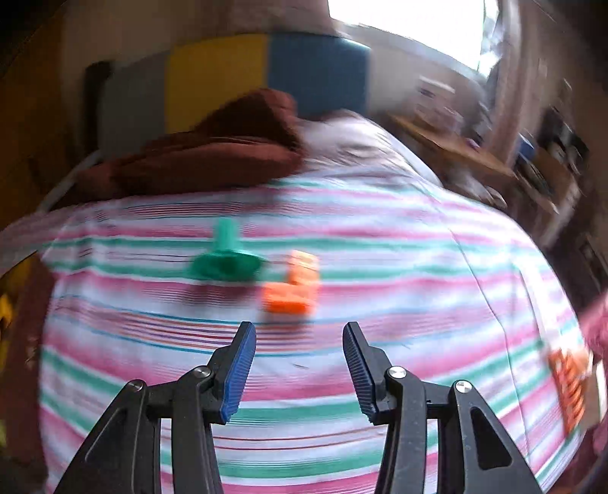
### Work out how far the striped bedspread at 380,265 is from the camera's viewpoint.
About 0.249 m from the camera.

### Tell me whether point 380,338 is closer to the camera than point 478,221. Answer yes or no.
yes

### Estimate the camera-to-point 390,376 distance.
0.075 m, roughly.

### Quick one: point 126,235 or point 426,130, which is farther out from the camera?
Point 426,130 is farther.

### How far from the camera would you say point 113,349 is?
Close to 0.156 m.

